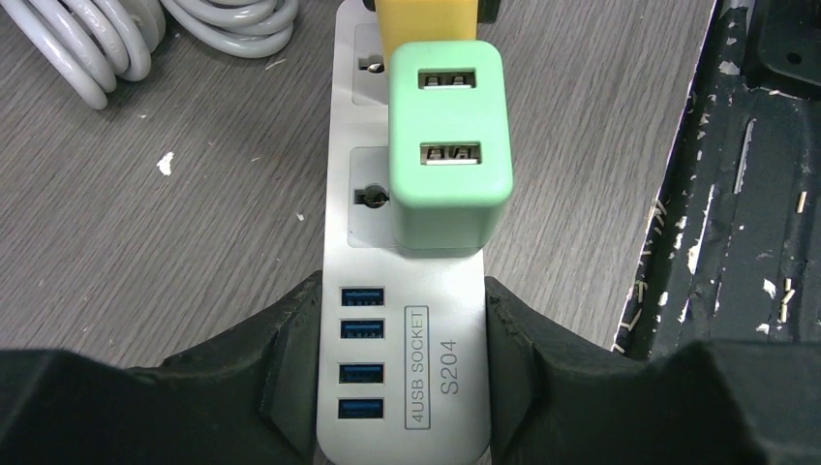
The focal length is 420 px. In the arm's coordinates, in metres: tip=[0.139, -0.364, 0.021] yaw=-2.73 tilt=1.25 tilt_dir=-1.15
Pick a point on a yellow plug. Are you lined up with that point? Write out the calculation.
Yellow plug: pixel (414, 19)
Spot straight below the gripper: (403, 285)
Gap right in the image ≈ 0.004 m
Gap up in the image ≈ 0.049 m
Image right, in the arm's axes = (cos(yaw), sin(yaw)) = (cos(-2.73), sin(-2.73)) = (-0.916, -0.400)
Image up, in the arm's axes = (-sin(yaw), cos(yaw)) = (0.400, -0.916)
Move = gap right · image right + gap up · image up = 0.004 · (-0.916, -0.400) + 0.049 · (0.400, -0.916) = (0.016, -0.046) m
Goal = tip + move = (0.139, -0.364) + (0.016, -0.046) = (0.155, -0.410) m
Distance to move = √(0.016² + (-0.046)²) = 0.049 m
Lined up (within 0.02 m)? 0.049 ≥ 0.02, so no
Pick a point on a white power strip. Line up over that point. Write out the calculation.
White power strip: pixel (420, 411)
Spot straight below the gripper: (403, 285)
Gap right in the image ≈ 0.005 m
Gap up in the image ≈ -0.040 m
Image right, in the arm's axes = (cos(yaw), sin(yaw)) = (cos(-2.73), sin(-2.73)) = (-0.916, -0.400)
Image up, in the arm's axes = (-sin(yaw), cos(yaw)) = (0.400, -0.916)
Move = gap right · image right + gap up · image up = 0.005 · (-0.916, -0.400) + (-0.040) · (0.400, -0.916) = (-0.021, 0.035) m
Goal = tip + move = (0.139, -0.364) + (-0.021, 0.035) = (0.118, -0.329) m
Distance to move = √((-0.021)² + 0.035²) = 0.041 m
Lined up before the move (within 0.02 m)? 0.041 ≥ 0.02, so no
